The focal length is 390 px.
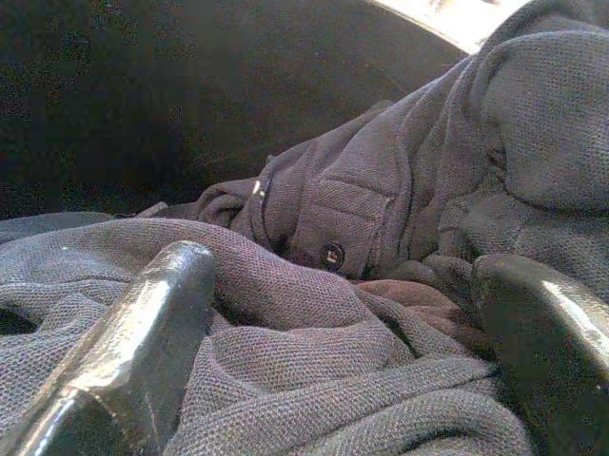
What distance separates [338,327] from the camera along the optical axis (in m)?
0.101

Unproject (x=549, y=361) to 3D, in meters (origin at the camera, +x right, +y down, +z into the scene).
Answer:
(0.044, 0.025, 0.071)

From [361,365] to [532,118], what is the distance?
0.259ft

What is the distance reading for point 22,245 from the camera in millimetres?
119

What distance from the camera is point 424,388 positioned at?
0.079 metres

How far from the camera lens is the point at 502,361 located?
3.47 inches

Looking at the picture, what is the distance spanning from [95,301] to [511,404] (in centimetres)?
10.0

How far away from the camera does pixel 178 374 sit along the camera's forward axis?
0.073 meters

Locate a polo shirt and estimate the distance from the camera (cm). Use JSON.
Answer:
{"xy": [381, 218], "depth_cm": 15.1}

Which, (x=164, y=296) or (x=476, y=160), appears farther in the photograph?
(x=476, y=160)

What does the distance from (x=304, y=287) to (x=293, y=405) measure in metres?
0.041

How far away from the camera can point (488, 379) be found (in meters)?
0.088

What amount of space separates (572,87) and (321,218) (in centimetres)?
9.4

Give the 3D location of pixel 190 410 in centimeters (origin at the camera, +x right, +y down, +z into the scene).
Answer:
(-2.2, 3.5, 7.3)

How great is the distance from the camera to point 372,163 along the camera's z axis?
0.155m

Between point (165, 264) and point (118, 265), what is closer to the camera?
point (165, 264)

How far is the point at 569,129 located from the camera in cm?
9.0

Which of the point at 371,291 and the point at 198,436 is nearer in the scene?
the point at 198,436
